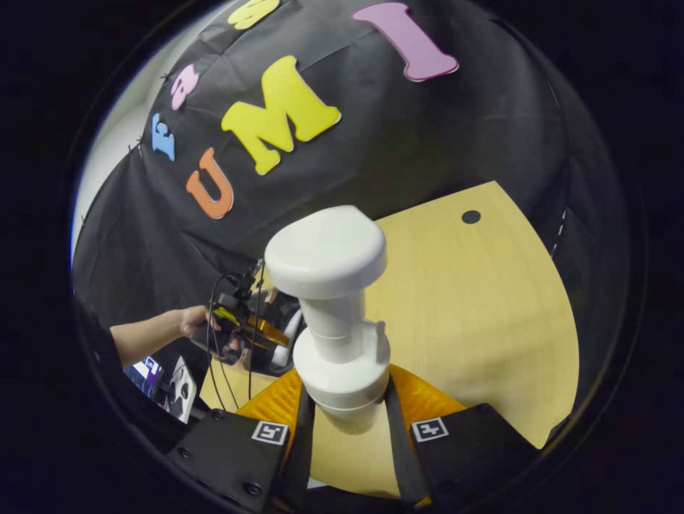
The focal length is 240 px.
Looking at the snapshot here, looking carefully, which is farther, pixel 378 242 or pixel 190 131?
pixel 190 131

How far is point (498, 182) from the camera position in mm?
632

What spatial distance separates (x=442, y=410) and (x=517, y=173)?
2.740ft

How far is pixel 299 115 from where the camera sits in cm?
58.5

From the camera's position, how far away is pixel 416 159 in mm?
641

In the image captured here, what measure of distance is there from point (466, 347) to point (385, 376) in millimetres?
347

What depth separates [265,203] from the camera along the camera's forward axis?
2.674 ft

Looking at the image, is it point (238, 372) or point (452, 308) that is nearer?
point (452, 308)

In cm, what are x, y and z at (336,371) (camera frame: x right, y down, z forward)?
(-0.2, 5.4, 8.9)

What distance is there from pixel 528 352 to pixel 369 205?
662 mm

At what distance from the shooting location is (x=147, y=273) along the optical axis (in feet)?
2.63

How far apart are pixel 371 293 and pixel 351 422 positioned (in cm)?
47.7

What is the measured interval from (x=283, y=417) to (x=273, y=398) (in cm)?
1.6

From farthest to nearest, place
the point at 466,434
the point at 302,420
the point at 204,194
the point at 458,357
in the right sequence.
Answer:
the point at 204,194 → the point at 458,357 → the point at 302,420 → the point at 466,434

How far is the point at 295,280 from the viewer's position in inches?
2.49

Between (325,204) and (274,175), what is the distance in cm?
20.9

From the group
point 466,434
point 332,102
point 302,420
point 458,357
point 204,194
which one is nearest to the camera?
point 466,434

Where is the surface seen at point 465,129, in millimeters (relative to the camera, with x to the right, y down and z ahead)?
(348, -424, 534)

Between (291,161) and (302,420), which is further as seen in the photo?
(291,161)

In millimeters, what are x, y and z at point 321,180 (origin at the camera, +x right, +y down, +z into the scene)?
(-64, -277, 733)

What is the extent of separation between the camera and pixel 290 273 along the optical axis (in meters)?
0.06

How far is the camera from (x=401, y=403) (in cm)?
9.0

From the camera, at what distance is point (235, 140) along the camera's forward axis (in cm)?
67.2
